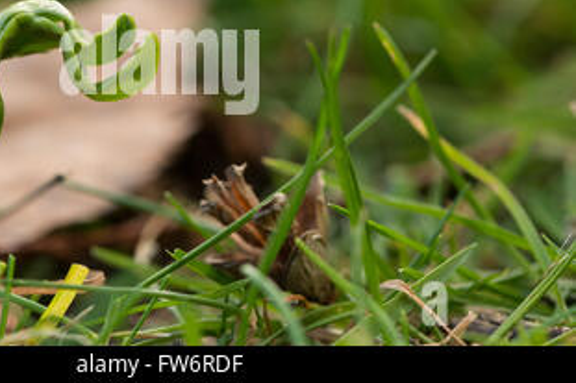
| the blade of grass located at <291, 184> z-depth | 22.6 cm |
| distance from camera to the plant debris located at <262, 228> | 23.9 cm |
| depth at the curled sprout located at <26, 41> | 21.8 cm |
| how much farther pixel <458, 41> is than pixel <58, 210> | 9.5 cm |
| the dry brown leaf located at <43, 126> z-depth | 38.3 cm |
